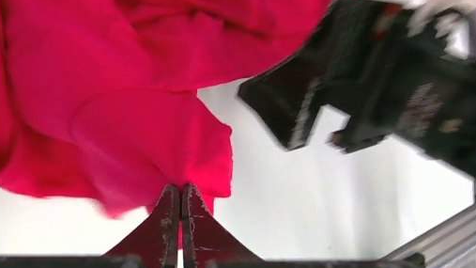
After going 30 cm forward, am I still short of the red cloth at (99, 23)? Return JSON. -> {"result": false}
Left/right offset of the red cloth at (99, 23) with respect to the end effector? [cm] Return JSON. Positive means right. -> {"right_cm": -6.8}
